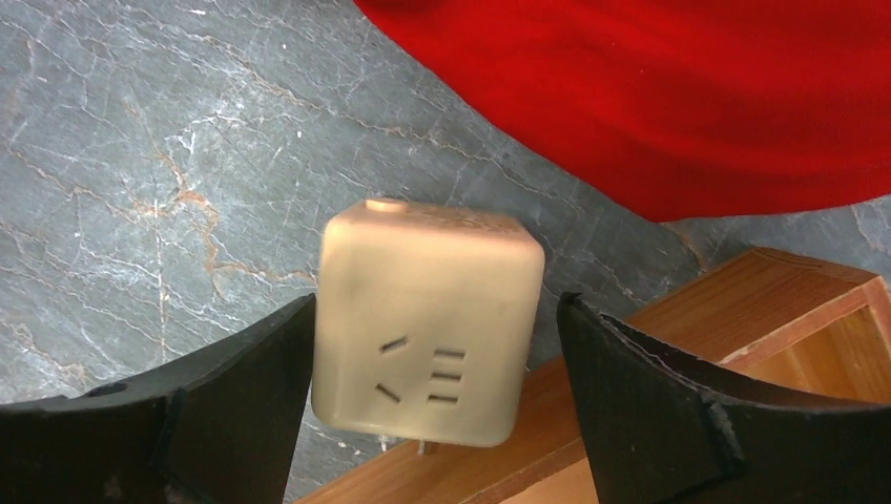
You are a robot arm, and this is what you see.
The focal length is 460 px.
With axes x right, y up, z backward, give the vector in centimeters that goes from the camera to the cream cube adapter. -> [-0.3, -0.4, -11.0]
